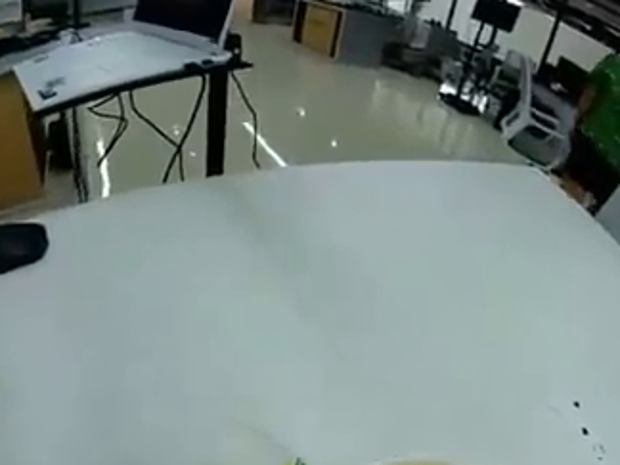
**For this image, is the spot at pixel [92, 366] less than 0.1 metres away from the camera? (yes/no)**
no

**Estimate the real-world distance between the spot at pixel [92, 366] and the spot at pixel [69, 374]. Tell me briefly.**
roughly 0.021 metres

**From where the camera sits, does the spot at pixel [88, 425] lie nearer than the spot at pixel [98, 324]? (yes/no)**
yes

